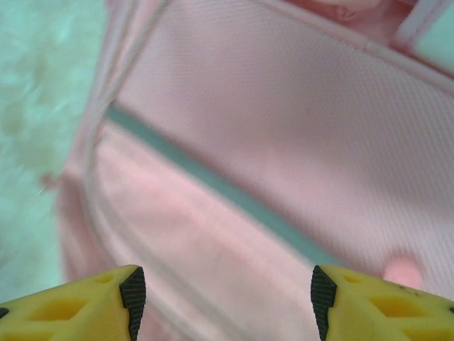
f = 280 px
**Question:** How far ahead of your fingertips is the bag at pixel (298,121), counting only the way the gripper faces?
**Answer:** The bag at pixel (298,121): 58 mm.

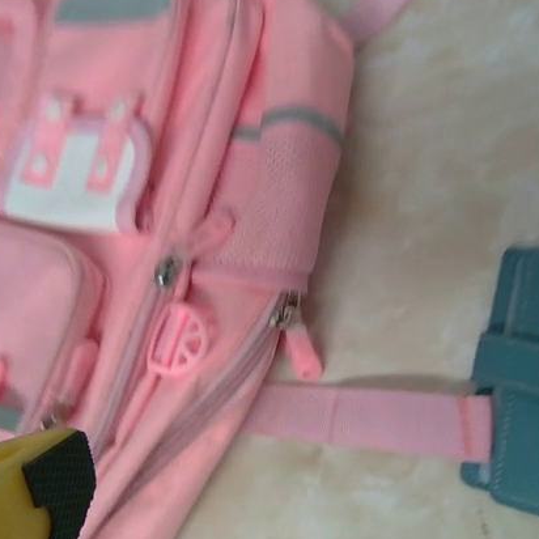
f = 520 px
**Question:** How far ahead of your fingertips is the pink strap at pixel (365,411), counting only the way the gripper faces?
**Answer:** The pink strap at pixel (365,411): 111 mm.

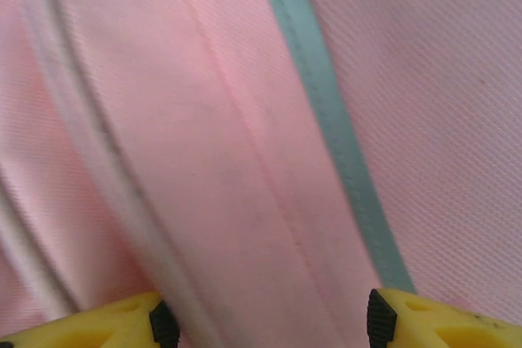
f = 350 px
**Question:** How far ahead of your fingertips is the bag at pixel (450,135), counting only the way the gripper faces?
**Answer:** The bag at pixel (450,135): 30 mm.

